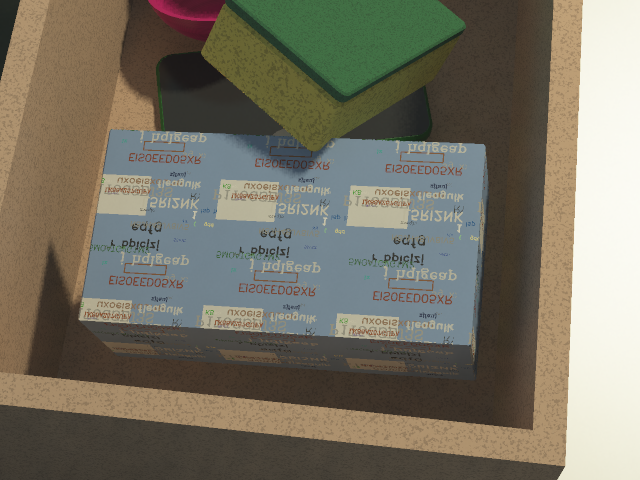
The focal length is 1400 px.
the box at (x=290, y=252) depth estimate: 63 cm.
sensor-to-spot at pixel (x=310, y=255) distance: 62 cm.
the spot at pixel (x=405, y=63) camera range: 65 cm.
the box at (x=290, y=252) → the spot at pixel (x=108, y=258) length: 8 cm.
depth at the spot at pixel (x=185, y=362): 75 cm.
camera depth of the spot at pixel (x=355, y=238): 62 cm.
